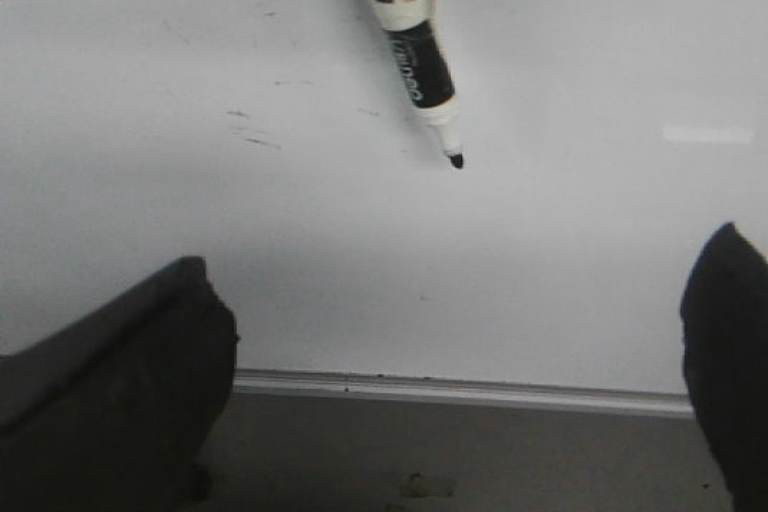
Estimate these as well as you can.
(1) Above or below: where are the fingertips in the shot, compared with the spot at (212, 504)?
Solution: In the shot, the fingertips are above the spot at (212, 504).
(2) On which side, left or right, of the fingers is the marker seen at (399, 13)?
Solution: Confirmed: left.
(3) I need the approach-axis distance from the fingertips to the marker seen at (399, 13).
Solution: It's 10.4 centimetres.
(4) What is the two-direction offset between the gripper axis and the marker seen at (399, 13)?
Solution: Shift 1.5 centimetres to the left and 4.0 centimetres up.
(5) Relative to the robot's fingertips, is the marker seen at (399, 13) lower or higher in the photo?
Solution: In the photo, the marker seen at (399, 13) appears higher than the robot's fingertips.
